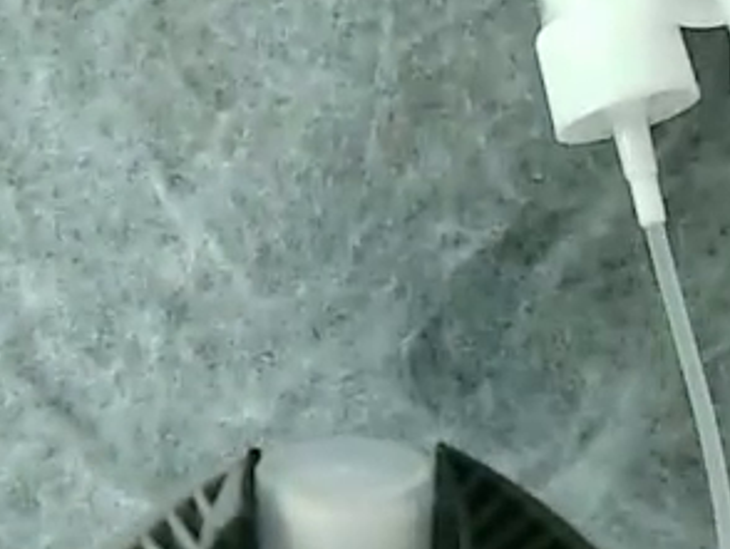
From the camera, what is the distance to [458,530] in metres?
0.12

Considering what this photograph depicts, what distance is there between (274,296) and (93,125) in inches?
1.68

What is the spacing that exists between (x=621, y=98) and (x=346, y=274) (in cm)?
5.2

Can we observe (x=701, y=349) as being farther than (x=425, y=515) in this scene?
Yes

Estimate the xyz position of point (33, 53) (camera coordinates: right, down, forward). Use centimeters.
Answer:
(-5.6, -3.7, 19.8)

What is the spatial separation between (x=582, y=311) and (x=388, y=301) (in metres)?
0.03

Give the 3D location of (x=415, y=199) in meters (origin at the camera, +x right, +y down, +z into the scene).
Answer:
(0.008, -0.012, 0.186)

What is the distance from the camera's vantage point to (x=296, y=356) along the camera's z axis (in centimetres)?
18.7

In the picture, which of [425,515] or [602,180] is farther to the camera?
[602,180]

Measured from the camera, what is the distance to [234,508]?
0.12 meters

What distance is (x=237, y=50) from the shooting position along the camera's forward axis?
0.19 m

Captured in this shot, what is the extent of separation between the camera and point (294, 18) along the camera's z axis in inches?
7.53

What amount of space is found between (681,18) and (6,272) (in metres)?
0.12

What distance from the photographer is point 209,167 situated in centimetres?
19.1

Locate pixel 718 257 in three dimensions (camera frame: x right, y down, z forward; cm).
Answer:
(5.7, -0.3, 17.8)

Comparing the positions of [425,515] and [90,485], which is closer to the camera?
[425,515]

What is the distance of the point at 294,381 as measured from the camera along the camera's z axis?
186 millimetres

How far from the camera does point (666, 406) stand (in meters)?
0.18

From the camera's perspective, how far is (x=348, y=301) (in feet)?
0.61

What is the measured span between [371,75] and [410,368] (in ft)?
0.16
